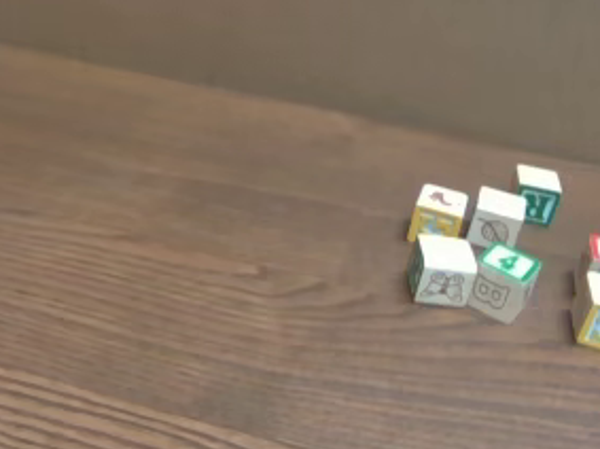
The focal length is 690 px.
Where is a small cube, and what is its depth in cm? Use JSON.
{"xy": [444, 267], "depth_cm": 38.6}
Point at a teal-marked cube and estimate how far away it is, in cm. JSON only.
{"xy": [537, 181], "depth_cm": 48.8}
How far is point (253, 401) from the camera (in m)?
0.321
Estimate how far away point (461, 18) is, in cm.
58.7
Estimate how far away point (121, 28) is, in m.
0.692
